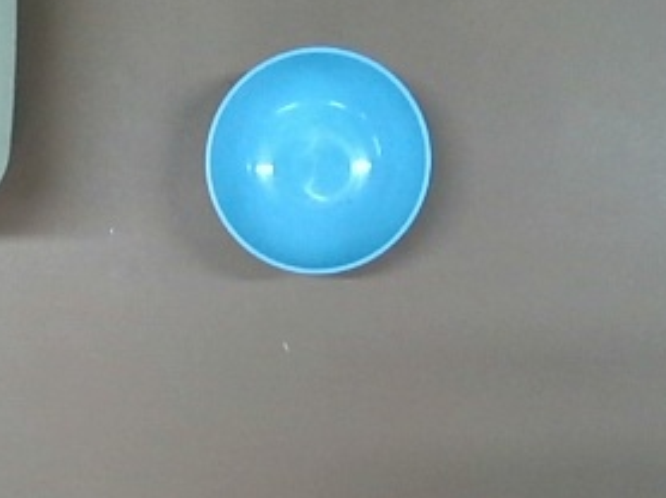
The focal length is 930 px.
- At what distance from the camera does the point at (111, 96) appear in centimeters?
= 61.4
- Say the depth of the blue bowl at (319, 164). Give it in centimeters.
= 59.9
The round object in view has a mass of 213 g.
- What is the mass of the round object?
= The mass of the round object is 213 g.
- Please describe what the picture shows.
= The picture shows a blue bowl with a pale rim resting on a plain brownish-grey surface, with part of a greyish object visible at the left edge.
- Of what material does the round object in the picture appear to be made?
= It appears to be made of plastic.
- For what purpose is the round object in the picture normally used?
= It is normally used to hold or serve food.
